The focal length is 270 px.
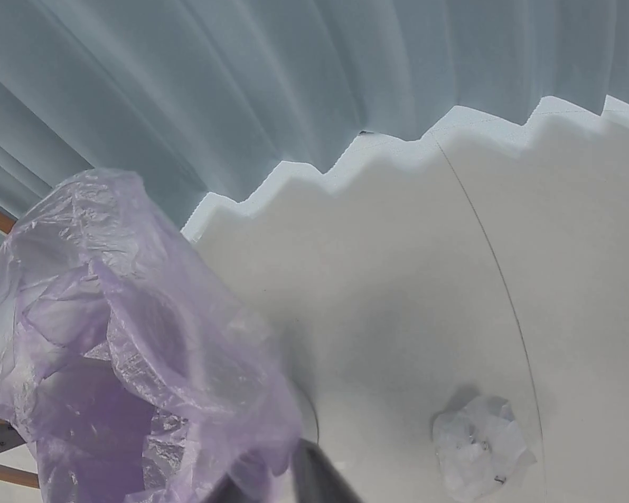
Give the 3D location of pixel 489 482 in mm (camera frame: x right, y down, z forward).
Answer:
(161, 186, 161)

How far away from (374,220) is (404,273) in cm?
11.5

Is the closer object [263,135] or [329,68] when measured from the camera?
[329,68]

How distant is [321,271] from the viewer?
1.443ft

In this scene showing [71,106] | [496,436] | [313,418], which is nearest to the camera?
[496,436]

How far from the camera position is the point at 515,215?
0.374m

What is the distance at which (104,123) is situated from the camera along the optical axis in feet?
1.470

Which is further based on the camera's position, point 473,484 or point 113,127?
point 113,127

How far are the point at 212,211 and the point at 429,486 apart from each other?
702 mm

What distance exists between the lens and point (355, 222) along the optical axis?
47.5 cm

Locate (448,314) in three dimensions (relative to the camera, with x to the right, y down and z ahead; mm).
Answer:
(172, 74, 327)

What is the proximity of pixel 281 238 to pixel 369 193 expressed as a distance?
181mm

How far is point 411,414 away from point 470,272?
0.666 ft

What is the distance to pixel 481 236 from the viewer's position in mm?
376

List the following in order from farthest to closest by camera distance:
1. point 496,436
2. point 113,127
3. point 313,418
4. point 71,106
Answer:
point 113,127 → point 71,106 → point 313,418 → point 496,436

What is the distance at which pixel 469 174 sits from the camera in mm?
451

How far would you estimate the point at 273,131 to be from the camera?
1.812 ft

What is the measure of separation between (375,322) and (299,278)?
0.149 meters

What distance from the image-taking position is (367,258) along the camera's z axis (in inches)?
16.63

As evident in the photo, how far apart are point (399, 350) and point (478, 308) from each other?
0.379 feet

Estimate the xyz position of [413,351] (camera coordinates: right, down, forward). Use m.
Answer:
(0.125, 0.118, 0.315)

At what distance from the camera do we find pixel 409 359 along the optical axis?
0.311 meters

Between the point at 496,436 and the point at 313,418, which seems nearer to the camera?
the point at 496,436
